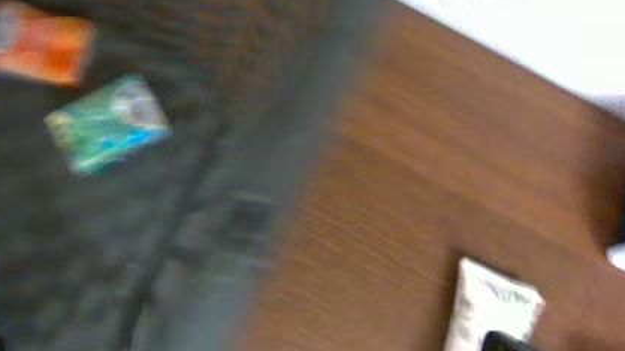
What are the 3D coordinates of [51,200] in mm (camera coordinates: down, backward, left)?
(20, -361, 207)

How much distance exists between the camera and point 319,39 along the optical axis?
167 mm

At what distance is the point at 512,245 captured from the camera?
0.49 metres

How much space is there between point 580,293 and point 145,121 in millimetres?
435

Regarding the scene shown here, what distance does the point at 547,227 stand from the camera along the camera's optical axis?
499 millimetres

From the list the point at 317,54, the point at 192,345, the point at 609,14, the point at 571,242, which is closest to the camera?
the point at 192,345

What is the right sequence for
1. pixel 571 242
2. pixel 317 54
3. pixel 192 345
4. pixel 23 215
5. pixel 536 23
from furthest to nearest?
pixel 571 242 → pixel 536 23 → pixel 23 215 → pixel 317 54 → pixel 192 345

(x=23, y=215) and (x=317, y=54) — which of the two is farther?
(x=23, y=215)

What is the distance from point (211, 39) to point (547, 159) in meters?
0.36

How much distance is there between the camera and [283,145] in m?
0.15

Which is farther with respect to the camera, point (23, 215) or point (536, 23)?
point (536, 23)

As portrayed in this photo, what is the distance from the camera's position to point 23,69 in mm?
351

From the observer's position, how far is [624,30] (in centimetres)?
43.3

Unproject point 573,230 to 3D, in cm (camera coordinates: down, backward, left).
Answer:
(5.4, -50.5, -25.1)

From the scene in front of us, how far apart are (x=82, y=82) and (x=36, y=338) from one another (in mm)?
207

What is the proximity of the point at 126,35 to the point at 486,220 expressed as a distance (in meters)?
0.37

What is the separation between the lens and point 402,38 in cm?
49.6

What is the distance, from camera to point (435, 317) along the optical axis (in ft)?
1.50

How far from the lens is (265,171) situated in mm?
149

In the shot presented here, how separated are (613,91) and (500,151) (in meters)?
0.12

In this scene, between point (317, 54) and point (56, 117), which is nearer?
point (317, 54)

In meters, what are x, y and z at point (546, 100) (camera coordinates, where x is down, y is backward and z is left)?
(-0.075, -0.522, -0.232)

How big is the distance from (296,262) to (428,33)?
0.26m
